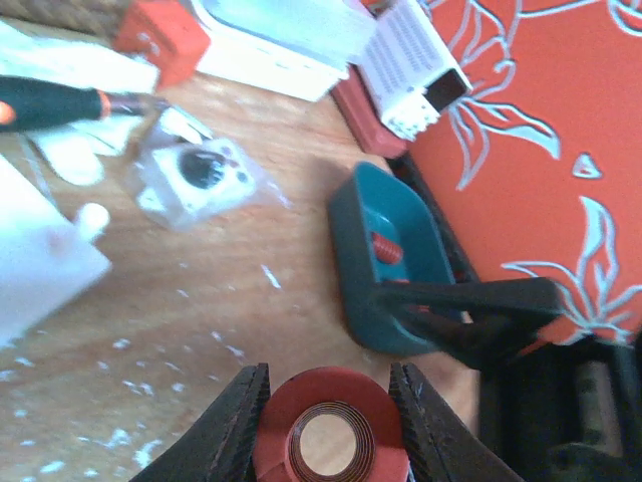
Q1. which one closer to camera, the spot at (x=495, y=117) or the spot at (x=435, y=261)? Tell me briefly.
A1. The nearer one is the spot at (x=435, y=261).

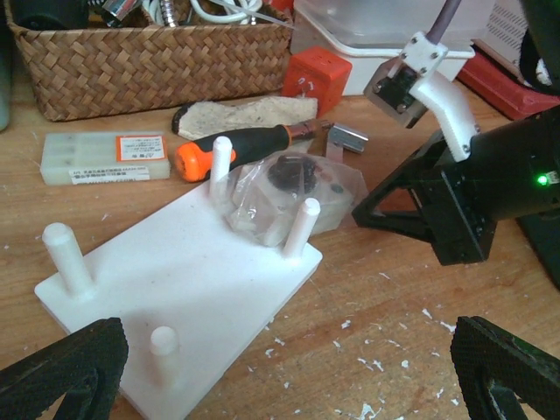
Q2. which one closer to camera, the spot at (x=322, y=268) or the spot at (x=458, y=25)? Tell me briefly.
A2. The nearer one is the spot at (x=322, y=268).

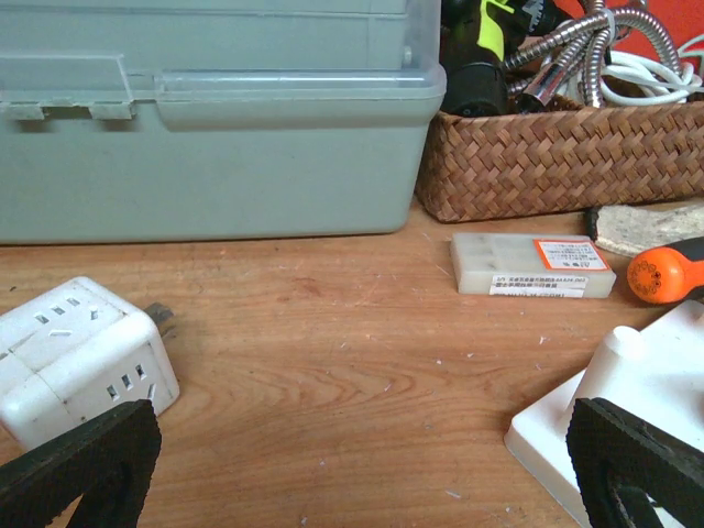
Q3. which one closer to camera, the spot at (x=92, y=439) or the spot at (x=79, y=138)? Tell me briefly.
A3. The nearer one is the spot at (x=92, y=439).

